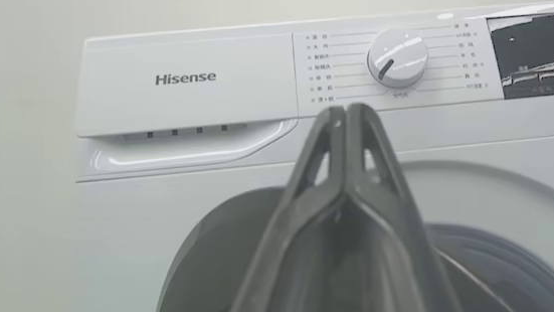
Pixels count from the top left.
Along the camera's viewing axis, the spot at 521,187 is 449mm out.
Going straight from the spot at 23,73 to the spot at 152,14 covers 289mm.
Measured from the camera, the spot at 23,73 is 1106mm away.
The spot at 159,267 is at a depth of 473mm.
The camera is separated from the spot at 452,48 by 465mm.
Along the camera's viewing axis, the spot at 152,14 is 1092mm out.
